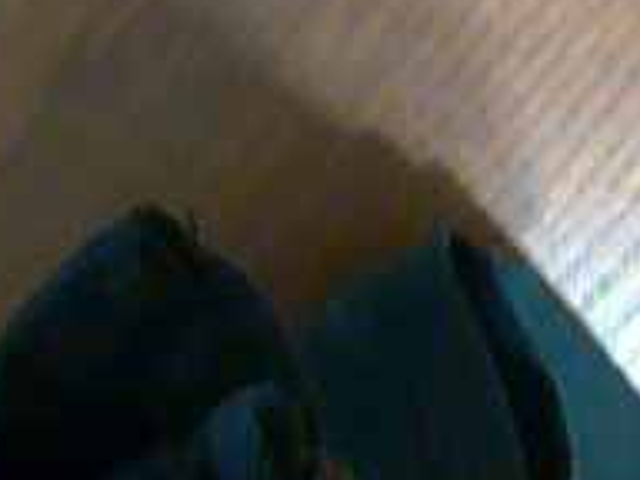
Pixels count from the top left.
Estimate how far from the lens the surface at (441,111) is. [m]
roughly 0.192 meters
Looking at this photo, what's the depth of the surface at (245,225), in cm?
roughly 20.0 centimeters
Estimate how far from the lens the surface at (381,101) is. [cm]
roughly 19.2 centimeters
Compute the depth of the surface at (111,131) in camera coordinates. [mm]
roughly 198 millimeters
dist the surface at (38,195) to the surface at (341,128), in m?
roughly 0.059 meters
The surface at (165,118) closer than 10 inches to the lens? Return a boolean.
true
